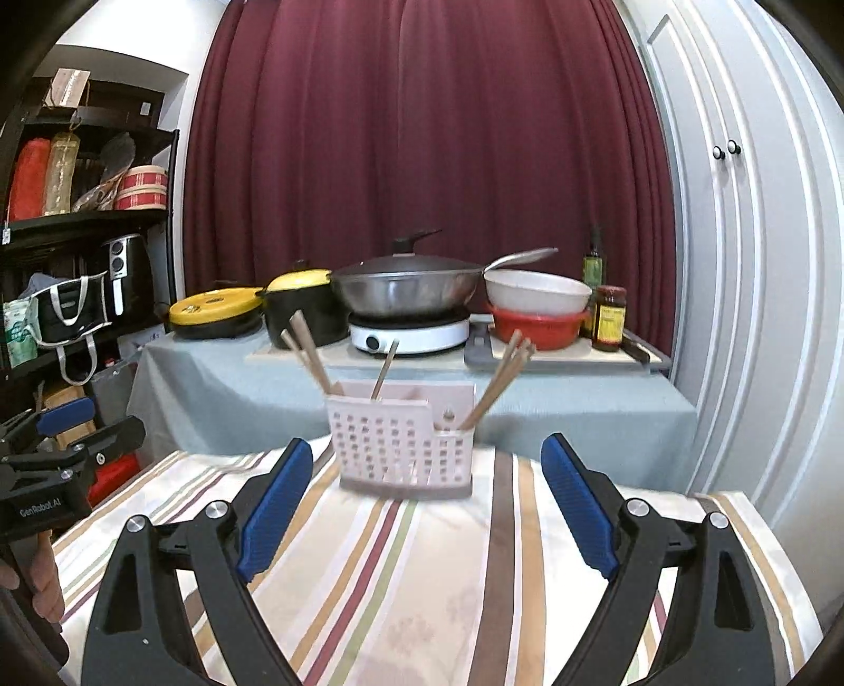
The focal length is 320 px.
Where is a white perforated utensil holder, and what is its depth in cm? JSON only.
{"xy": [391, 451], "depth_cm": 38.9}
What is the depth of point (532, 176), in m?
0.84
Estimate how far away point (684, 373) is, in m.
0.73
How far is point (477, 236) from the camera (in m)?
0.94
